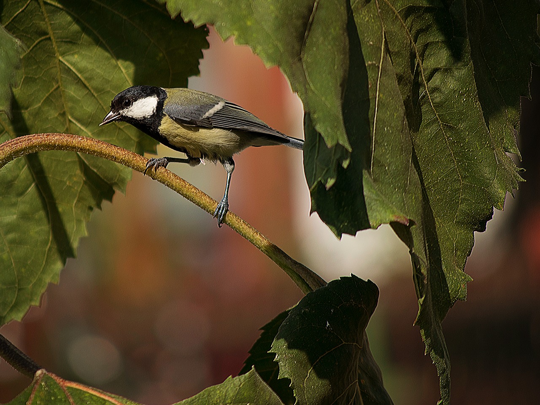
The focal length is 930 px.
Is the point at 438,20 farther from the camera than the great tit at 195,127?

Nope.

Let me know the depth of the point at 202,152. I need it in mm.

Around 534 millimeters.

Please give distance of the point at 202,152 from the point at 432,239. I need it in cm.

Around 22 centimeters.

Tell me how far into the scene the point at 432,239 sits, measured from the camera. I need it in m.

Around 0.34 meters.

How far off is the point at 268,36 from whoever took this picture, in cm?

Around 31 centimeters.

